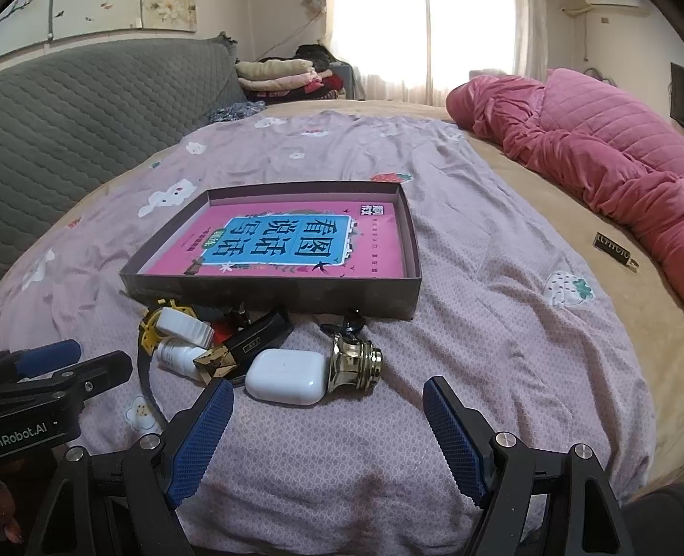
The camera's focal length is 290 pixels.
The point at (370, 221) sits 14 inches from the camera.
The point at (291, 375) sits 7 inches from the camera.
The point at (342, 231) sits 13 inches from the camera.
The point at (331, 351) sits 7 inches from the camera.
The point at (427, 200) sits 16 inches from the camera.
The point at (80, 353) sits 8 inches from the camera.
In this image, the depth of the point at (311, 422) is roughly 7 inches.
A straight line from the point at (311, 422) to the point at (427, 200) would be 14 inches long.
